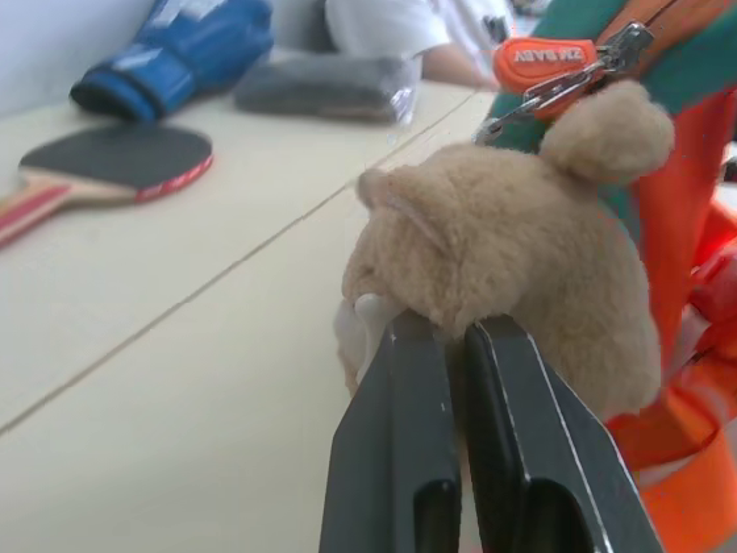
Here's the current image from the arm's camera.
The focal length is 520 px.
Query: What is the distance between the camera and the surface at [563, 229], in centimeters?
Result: Roughly 10.0 cm.
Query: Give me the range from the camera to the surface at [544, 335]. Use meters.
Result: Maybe 0.100 m.
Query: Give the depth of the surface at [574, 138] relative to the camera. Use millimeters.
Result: 103 mm or so.
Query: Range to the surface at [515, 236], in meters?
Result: It's roughly 0.094 m from the lens.
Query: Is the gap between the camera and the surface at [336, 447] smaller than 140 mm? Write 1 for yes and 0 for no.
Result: 1
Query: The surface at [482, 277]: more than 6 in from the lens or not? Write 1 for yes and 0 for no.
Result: 0
